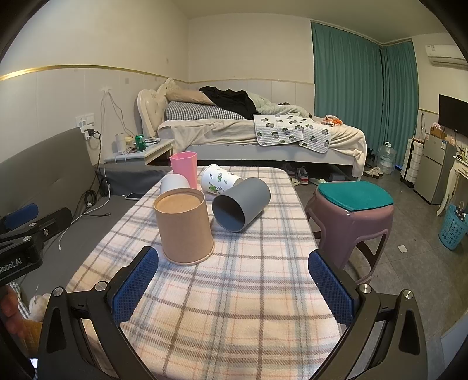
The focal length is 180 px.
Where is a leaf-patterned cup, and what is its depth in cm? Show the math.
Location: (219, 179)
Edge pixels: (213, 193), (225, 169)
Apparent size = sqrt((225 - 213)**2 + (193 - 169)**2) = 27 px
Real size ~ 6.1 cm
Depth = focal length * real size / apparent size = 180 * 6.1 / 27 = 40.7 cm
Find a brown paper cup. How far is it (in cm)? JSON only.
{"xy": [184, 227], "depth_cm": 22.1}
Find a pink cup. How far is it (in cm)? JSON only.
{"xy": [184, 168], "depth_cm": 41.4}
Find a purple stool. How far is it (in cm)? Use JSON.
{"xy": [351, 216], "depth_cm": 42.8}
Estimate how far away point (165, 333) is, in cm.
14.8
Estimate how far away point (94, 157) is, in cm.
93.5
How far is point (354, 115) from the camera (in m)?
2.500
